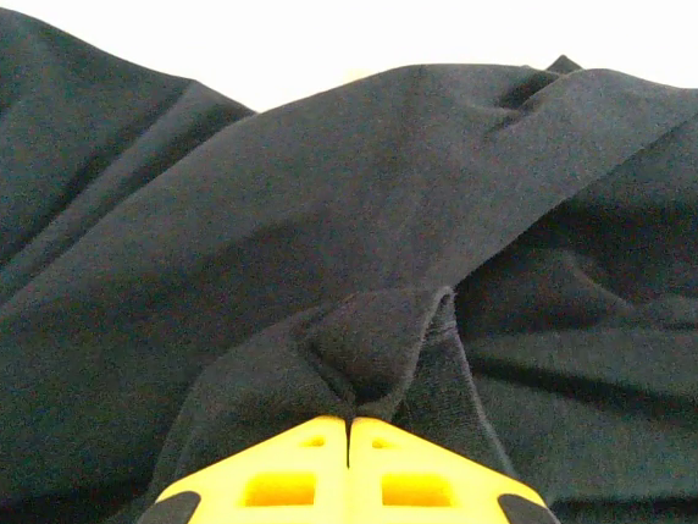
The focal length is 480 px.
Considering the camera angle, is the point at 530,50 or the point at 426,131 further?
the point at 530,50

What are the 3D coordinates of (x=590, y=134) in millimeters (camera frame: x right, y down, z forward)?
(70, -37, 140)

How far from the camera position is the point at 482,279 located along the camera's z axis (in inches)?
5.62

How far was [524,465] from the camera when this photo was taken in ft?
0.34

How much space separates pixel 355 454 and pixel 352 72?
16.9 cm

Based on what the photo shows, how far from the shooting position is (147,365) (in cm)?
12.2

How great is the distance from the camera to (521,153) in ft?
0.44

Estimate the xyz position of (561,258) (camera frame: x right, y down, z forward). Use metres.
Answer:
(0.063, -0.001, 0.142)

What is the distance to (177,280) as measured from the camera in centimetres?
12.8

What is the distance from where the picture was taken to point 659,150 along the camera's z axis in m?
0.15

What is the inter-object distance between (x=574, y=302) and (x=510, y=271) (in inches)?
0.76

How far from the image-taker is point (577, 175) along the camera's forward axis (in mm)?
135

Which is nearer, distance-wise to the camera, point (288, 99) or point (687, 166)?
point (687, 166)

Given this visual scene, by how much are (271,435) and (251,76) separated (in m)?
0.14

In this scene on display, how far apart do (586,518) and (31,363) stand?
13.3cm

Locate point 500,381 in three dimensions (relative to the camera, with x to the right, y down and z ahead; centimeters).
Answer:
(3.7, 2.9, 11.5)

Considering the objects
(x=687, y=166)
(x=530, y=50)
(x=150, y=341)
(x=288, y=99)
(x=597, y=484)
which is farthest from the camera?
(x=530, y=50)

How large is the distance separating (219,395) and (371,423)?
3.9cm

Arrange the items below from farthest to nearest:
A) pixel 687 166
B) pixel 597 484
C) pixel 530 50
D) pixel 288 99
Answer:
pixel 530 50 > pixel 288 99 > pixel 687 166 > pixel 597 484

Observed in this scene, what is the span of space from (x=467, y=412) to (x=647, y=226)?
0.10 meters

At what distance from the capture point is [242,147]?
137mm

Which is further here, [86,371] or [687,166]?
[687,166]

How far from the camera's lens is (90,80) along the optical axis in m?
0.15
